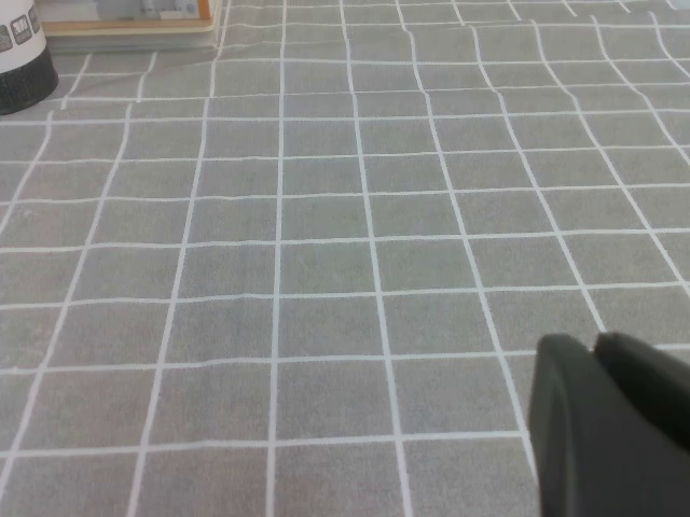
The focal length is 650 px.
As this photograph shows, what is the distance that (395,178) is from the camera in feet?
1.227

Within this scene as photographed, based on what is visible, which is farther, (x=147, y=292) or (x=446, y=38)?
(x=446, y=38)

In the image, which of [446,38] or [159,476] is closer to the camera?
[159,476]

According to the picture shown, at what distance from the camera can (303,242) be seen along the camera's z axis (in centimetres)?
33.3

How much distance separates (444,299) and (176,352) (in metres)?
0.123

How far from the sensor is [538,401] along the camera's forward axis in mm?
117

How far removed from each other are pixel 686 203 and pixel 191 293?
0.266 metres

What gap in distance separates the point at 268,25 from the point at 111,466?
1.292ft

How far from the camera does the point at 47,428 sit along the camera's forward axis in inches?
9.96

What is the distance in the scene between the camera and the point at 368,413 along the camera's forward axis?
0.844ft

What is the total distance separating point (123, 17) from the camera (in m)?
0.481

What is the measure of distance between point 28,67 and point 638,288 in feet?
1.272

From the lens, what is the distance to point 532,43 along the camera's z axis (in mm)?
498

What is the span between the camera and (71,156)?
0.391m

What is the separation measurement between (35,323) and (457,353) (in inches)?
7.36

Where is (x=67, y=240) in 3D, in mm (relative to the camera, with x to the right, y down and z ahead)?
(-137, -13, 335)

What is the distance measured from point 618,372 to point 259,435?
7.08 inches

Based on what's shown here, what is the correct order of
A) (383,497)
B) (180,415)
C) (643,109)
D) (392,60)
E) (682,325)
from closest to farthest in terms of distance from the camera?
(383,497) → (180,415) → (682,325) → (643,109) → (392,60)

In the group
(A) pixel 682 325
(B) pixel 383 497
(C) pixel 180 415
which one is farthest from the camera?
(A) pixel 682 325

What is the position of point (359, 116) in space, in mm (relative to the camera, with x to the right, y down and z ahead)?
(15, -97, 423)

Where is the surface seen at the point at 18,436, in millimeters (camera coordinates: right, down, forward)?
(-121, 65, 250)

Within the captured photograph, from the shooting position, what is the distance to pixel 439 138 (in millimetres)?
405

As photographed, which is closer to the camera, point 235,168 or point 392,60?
point 235,168
